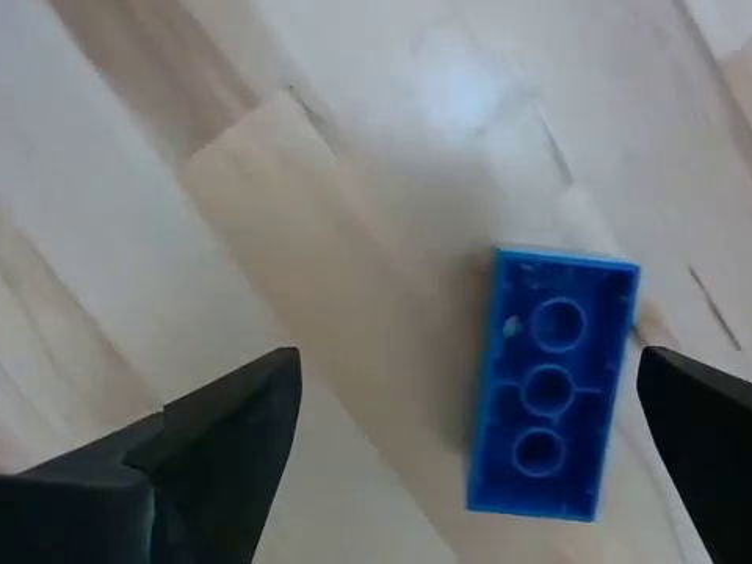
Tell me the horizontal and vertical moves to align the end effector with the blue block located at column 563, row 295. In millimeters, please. right by 22; up by 12
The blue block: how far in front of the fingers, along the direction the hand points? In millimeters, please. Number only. 12
